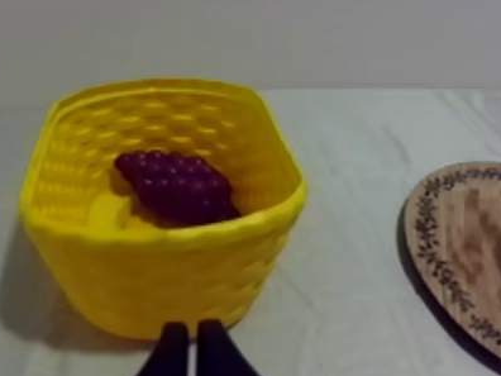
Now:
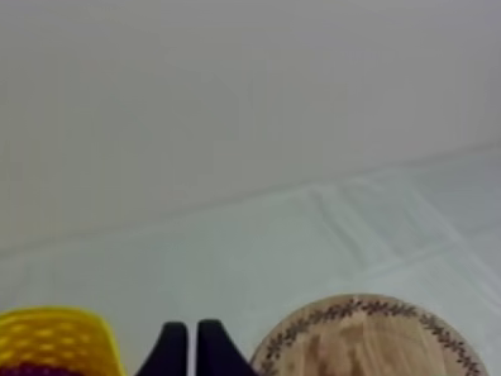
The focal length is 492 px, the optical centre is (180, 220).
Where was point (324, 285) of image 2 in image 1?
[479, 156]
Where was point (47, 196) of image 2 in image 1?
[197, 36]
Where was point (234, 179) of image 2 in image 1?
[386, 58]
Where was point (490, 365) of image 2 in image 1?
out of view
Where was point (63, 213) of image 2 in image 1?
[211, 59]
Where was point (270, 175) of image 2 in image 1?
[421, 63]
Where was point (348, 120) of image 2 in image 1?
[497, 21]
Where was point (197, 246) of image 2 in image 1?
[347, 111]
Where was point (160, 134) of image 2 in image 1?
out of view
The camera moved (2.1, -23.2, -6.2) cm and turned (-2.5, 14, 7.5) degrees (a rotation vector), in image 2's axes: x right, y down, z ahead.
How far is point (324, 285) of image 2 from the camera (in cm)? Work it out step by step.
Same point in image 1: (479, 156)
Lens distortion: too large to triangulate
Depth: about 65.0 cm
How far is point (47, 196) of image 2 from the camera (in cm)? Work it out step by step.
Same point in image 1: (197, 36)
Lens distortion: too large to triangulate
Depth: about 65.8 cm
